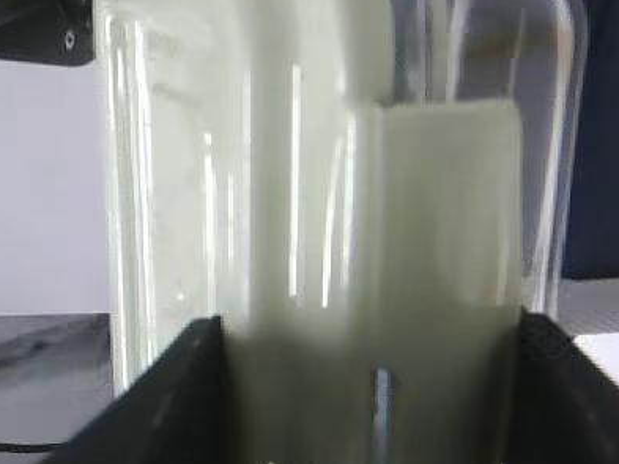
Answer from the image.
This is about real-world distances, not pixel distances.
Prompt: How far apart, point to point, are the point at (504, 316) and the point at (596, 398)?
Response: 14 mm.

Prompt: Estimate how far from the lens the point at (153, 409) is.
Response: 91 mm.

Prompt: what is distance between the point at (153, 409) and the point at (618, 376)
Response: 365 mm.

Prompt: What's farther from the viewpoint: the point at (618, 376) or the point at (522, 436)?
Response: The point at (618, 376).

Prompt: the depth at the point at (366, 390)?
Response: 87 mm.

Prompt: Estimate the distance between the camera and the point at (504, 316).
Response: 94 mm.

